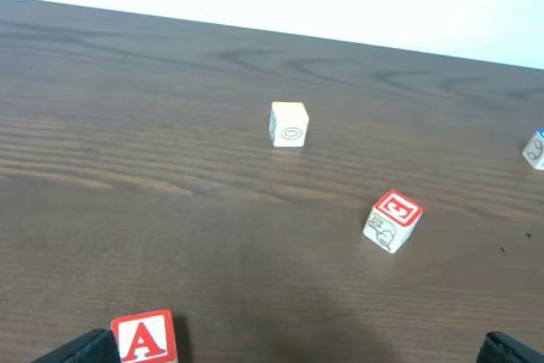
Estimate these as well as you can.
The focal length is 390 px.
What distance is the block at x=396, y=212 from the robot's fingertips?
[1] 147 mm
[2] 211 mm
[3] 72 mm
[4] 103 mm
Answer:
[2] 211 mm
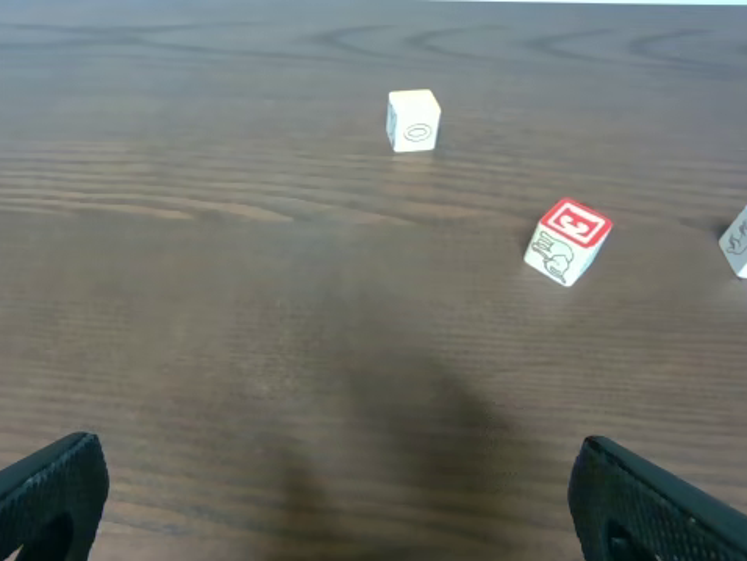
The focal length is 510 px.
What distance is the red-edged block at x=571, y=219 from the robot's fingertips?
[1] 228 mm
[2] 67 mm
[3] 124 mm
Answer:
[1] 228 mm
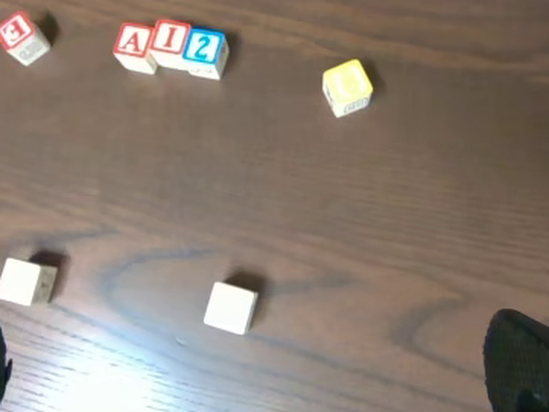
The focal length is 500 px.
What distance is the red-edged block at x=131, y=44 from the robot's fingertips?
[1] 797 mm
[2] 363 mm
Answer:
[2] 363 mm
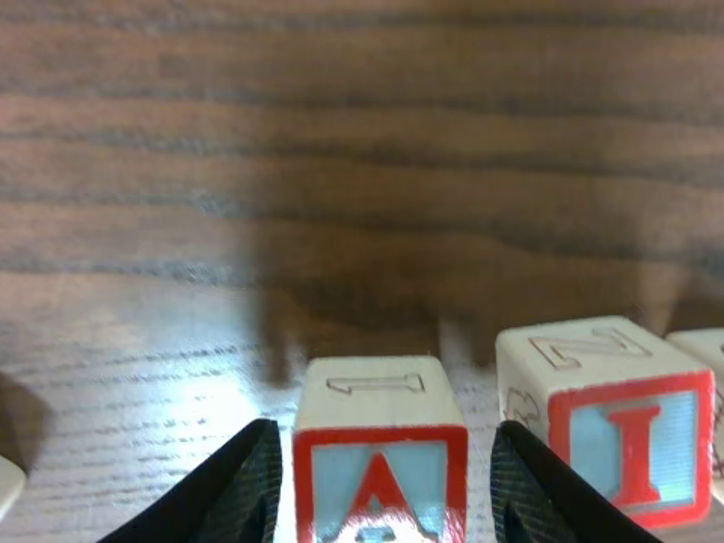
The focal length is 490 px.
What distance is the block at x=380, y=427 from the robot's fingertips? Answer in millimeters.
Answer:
16 mm
